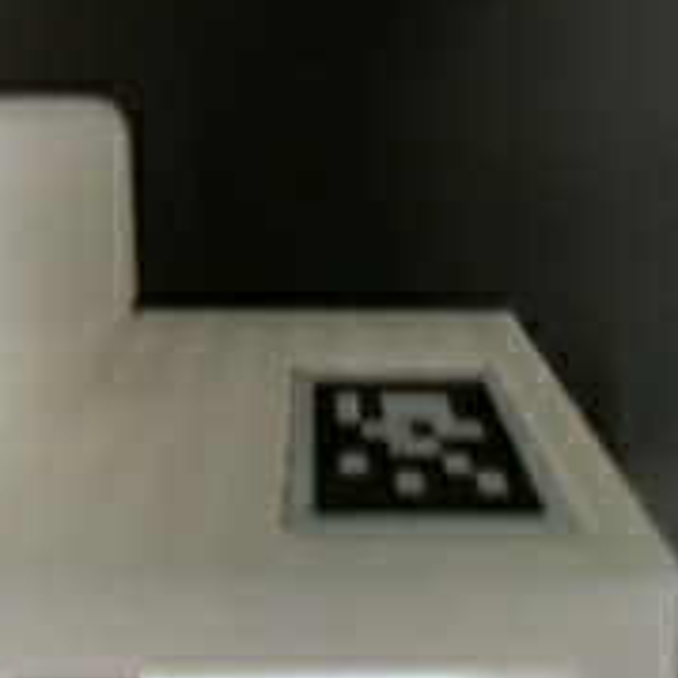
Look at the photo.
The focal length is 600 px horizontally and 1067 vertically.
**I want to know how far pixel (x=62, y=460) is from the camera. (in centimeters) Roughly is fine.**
6cm

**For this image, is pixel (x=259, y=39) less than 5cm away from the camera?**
No

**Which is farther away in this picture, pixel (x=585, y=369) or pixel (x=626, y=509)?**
Pixel (x=585, y=369)

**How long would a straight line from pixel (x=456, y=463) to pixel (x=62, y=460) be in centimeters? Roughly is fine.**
4cm

